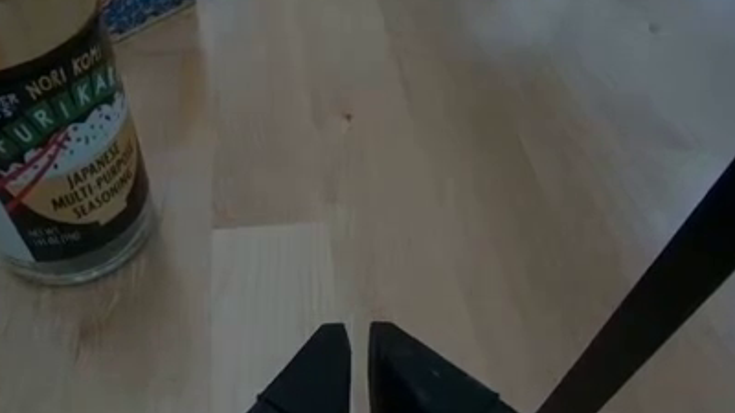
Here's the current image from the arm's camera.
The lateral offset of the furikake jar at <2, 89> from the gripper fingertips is 0.087 m to the left.
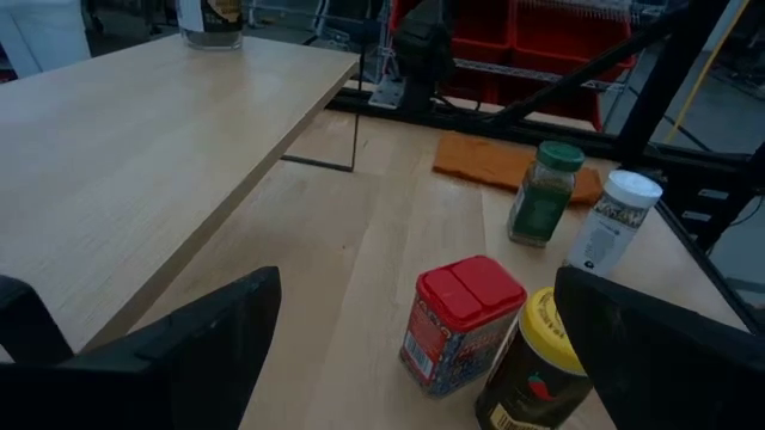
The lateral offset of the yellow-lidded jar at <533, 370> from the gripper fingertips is 0.067 m to the right.
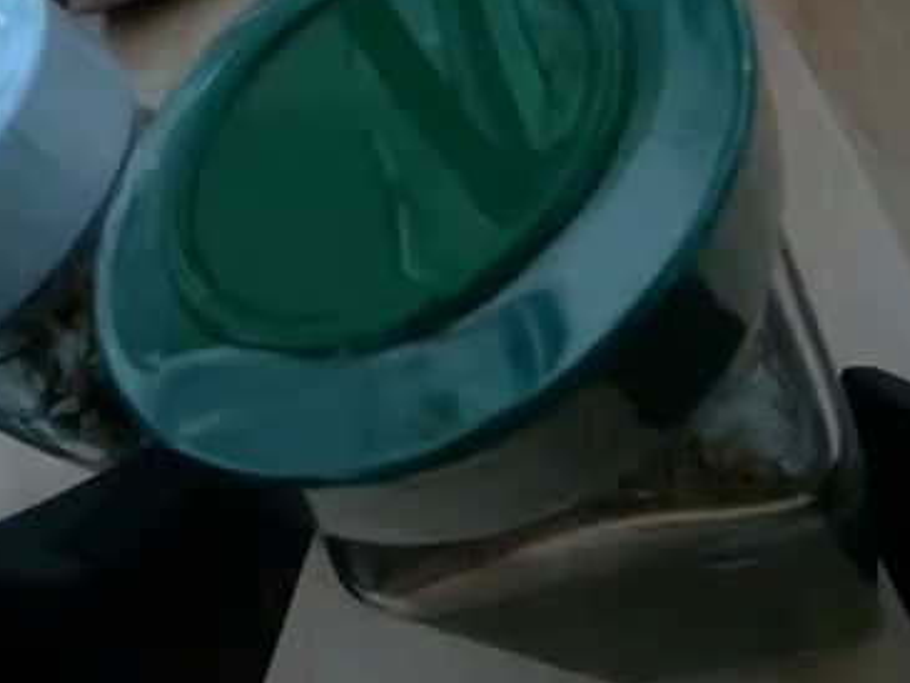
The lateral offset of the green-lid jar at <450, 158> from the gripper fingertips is 0.014 m to the left.
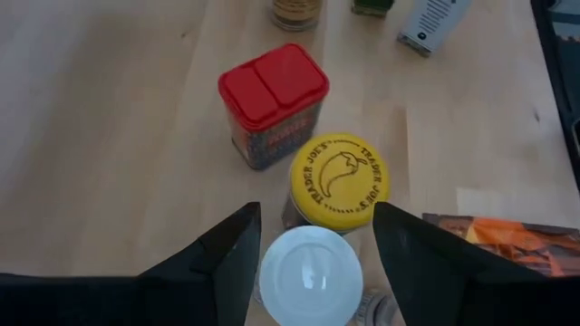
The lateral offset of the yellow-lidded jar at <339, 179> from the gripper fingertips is 0.012 m to the right.
